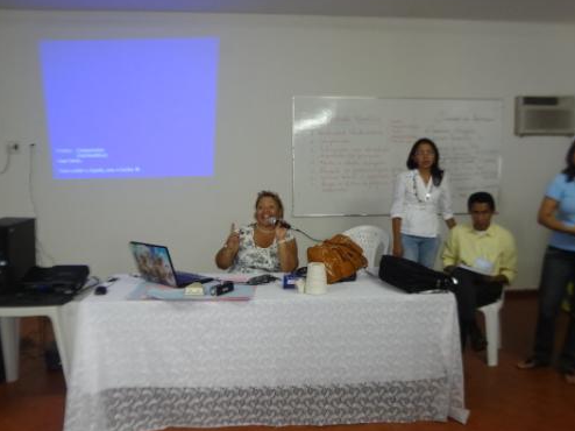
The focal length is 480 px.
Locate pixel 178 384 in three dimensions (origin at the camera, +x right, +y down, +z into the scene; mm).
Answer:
(-480, 750, 2127)

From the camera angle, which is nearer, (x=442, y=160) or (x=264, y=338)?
(x=264, y=338)

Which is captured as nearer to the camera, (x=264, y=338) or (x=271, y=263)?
(x=264, y=338)

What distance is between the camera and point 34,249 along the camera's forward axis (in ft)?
8.42

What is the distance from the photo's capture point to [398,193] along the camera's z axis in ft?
10.6

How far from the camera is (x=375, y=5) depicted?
3.76 m

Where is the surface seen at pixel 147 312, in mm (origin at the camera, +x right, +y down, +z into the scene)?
(-605, 421, 2094)

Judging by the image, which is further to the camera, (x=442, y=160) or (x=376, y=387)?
(x=442, y=160)

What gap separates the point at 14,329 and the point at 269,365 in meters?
1.64

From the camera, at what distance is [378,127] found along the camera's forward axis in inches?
164

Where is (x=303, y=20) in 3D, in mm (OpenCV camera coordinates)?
(134, -1621, 4055)

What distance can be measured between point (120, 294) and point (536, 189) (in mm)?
3771

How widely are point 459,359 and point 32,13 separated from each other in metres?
4.02

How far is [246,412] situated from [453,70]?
3382 mm

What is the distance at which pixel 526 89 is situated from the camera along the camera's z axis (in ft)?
14.0

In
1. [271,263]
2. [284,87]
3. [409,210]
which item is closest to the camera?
[271,263]

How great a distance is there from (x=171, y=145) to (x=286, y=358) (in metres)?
2.51

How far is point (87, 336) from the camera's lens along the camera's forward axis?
2075 millimetres

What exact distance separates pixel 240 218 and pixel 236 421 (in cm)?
219

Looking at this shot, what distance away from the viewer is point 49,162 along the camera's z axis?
13.3ft

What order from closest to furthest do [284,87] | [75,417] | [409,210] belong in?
[75,417] < [409,210] < [284,87]

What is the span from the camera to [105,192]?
13.4ft

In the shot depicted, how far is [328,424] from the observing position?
7.26ft
